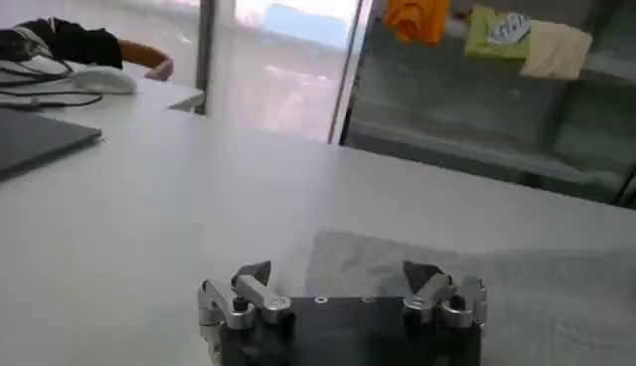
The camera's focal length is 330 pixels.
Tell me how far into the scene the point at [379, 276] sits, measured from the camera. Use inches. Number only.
10.6
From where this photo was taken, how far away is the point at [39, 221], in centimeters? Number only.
24.1
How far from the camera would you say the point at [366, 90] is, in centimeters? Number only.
143.0
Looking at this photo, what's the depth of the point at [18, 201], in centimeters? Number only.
25.7
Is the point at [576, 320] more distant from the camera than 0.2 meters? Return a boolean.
true
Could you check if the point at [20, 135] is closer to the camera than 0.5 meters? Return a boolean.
true
